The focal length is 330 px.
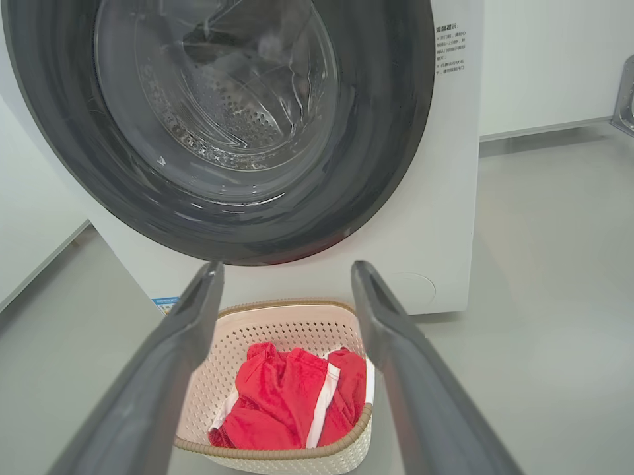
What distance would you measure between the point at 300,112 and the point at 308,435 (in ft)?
1.412

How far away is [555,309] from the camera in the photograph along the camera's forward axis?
58.1 cm

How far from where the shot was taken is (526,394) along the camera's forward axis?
1.541ft

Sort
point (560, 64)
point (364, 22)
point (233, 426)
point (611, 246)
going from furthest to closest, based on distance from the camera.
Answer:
point (560, 64) → point (611, 246) → point (233, 426) → point (364, 22)

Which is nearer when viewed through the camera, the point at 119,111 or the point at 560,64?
the point at 119,111

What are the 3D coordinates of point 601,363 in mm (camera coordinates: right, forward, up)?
(424, 482, -187)

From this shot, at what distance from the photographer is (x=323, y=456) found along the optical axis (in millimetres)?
358

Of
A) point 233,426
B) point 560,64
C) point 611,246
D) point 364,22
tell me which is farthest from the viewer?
point 560,64

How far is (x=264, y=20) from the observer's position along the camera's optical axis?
0.382 metres

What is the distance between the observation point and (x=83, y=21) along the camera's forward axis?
1.185 feet

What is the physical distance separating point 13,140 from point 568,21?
65.01 inches

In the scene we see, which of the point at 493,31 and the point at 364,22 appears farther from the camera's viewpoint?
the point at 493,31

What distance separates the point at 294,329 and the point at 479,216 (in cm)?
57.5

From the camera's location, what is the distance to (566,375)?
1.575 feet

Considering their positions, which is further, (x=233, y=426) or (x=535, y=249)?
(x=535, y=249)

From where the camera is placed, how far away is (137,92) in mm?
431

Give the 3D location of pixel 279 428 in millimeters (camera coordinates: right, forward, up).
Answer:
(-52, 431, -265)

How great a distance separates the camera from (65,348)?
82.8cm

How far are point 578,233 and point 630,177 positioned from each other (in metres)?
0.291

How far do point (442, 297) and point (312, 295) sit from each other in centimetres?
22.5

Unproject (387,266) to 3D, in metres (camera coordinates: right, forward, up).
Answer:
(0.113, 0.533, -0.046)

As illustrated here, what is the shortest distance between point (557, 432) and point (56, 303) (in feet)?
4.422

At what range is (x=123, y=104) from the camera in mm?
433
